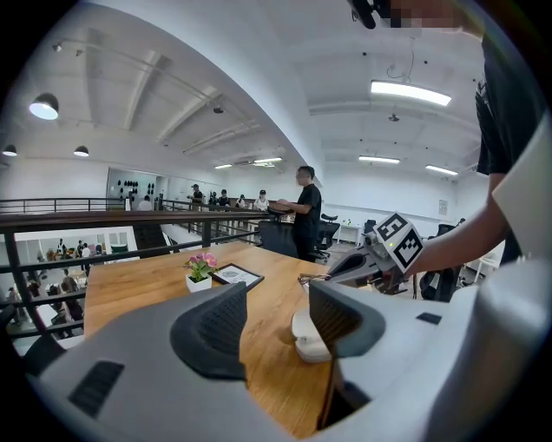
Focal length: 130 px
which of the point at (315,102) and the case near (306,339) does the camera see from farther away
Answer in JSON.
=> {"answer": "point at (315,102)"}
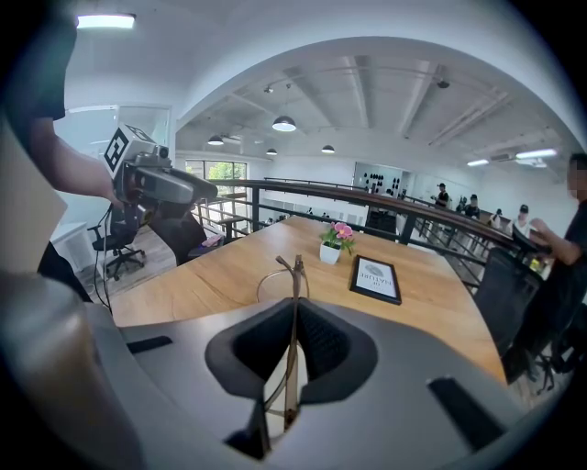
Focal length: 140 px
which of the point at (210,261) and the point at (415,181) does the camera see from farther away
Answer in JSON.
=> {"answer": "point at (415,181)"}
